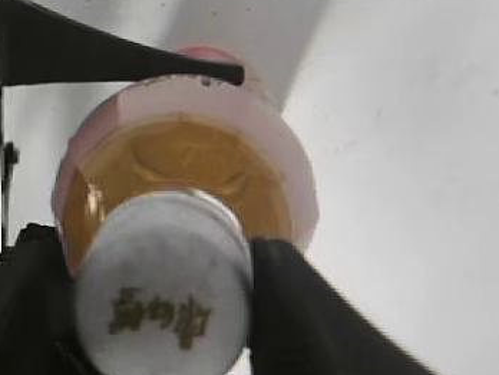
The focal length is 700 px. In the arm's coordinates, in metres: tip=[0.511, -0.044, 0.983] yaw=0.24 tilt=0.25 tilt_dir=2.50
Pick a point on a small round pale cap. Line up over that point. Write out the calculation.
Small round pale cap: pixel (165, 290)
Where the gripper would land: (150, 295)
Offset right in the picture ≈ 0.004 m
Offset up in the picture ≈ 0.004 m
Picture right, in the arm's axes = (cos(yaw), sin(yaw)) = (cos(0.24), sin(0.24)) = (0.971, 0.238)
Picture up, in the arm's axes = (-sin(yaw), cos(yaw)) = (-0.238, 0.971)
Move = offset right × picture right + offset up × picture up = 0.004 × (0.971, 0.238) + 0.004 × (-0.238, 0.971) = (0.003, 0.005) m
New position = tip + move = (0.511, -0.044) + (0.003, 0.005) = (0.514, -0.039) m
Distance to move = √(0.003² + 0.005²) = 0.006 m
Already lined up (within 0.02 m)? 0.006 < 0.02, so yes
